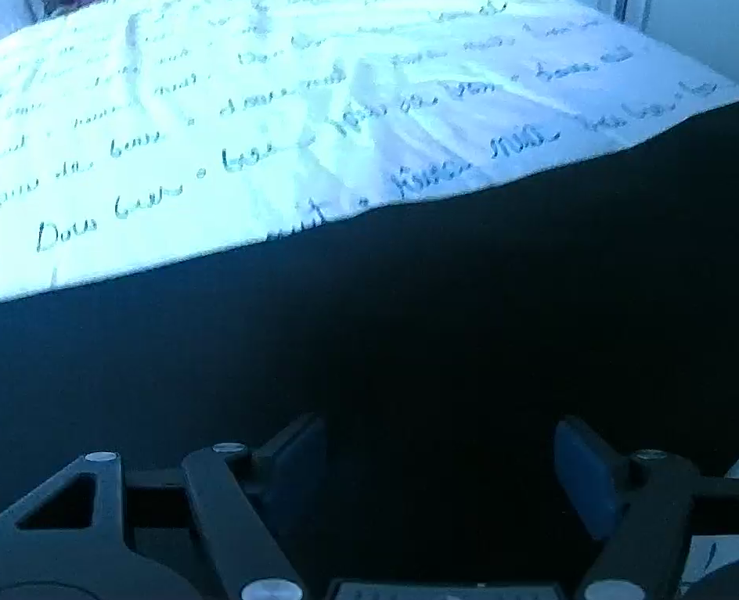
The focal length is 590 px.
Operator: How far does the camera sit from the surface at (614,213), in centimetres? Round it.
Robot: 24 cm
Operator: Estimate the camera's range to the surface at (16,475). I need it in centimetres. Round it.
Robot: 17 cm
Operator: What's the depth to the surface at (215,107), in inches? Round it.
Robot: 14 in
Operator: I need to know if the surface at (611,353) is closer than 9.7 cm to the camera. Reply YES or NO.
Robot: NO
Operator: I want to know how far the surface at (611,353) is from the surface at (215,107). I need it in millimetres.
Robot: 277 mm
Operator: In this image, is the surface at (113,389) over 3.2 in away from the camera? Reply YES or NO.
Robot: YES
